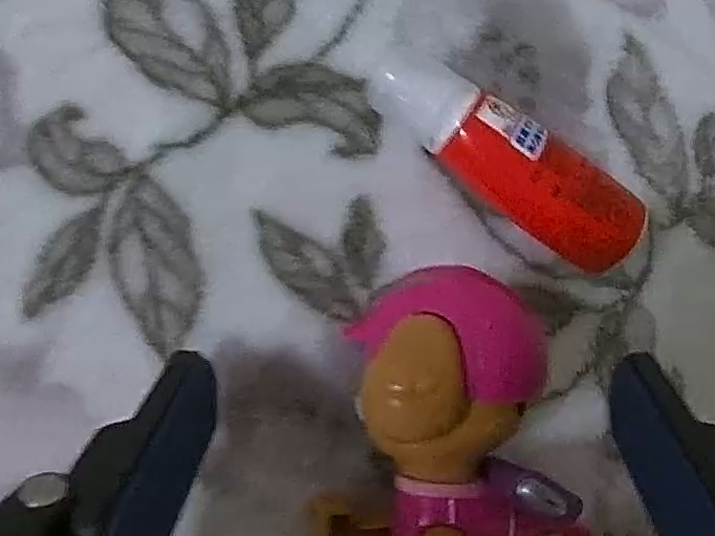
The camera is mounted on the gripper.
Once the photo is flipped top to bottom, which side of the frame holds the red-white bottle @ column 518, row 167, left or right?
Right.
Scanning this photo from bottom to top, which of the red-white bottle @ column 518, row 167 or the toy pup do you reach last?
The red-white bottle.
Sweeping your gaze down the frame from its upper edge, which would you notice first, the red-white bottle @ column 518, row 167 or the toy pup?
The red-white bottle.
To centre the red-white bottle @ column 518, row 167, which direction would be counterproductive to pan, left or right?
Left.
